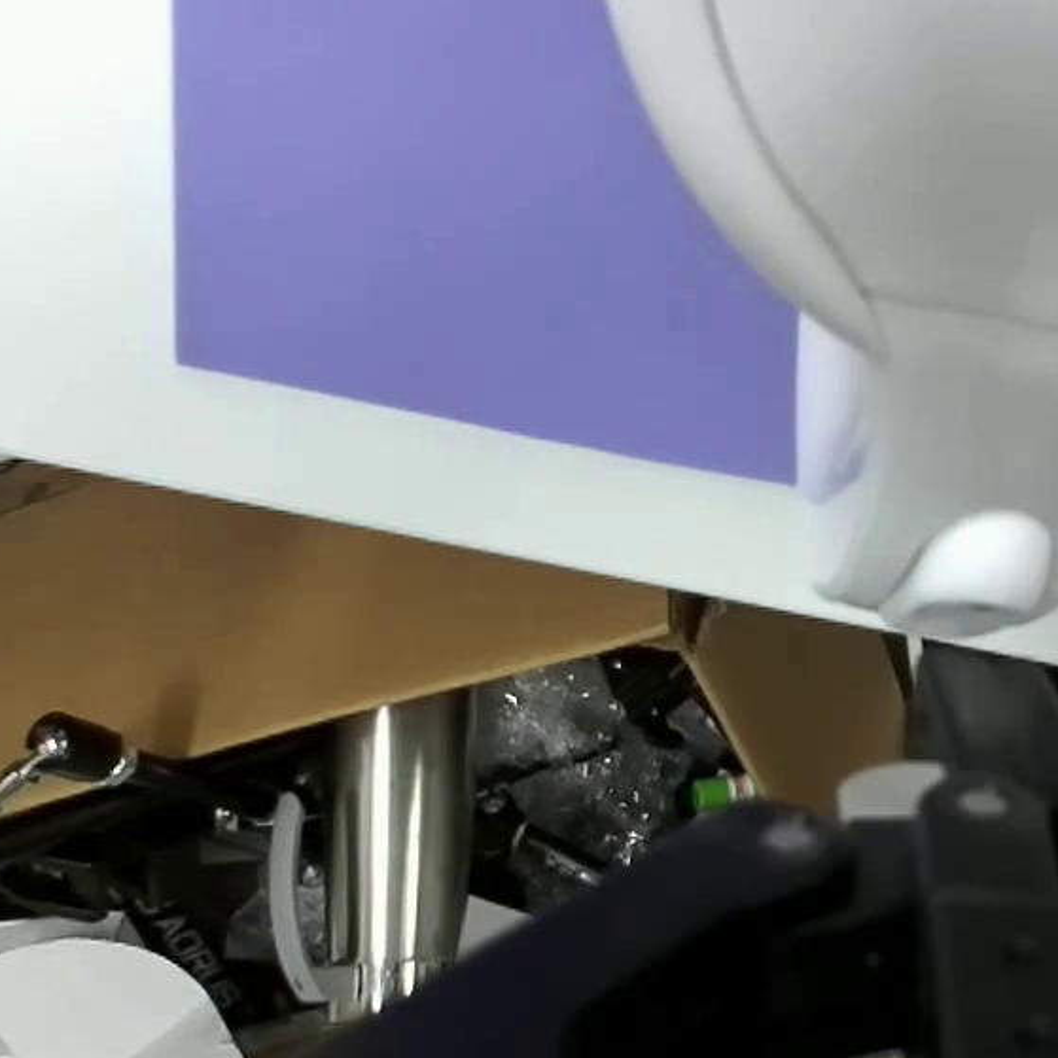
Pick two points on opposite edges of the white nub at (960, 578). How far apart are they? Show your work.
Real span ~ 2.5 cm
Edge pixels: (884, 603), (1052, 550)
Span in pixels = sqrt((1052 - 884)**2 + (603 - 550)**2) = 176 px
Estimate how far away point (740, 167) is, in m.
0.138
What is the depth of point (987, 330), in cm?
14.9
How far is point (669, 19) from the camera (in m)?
0.129
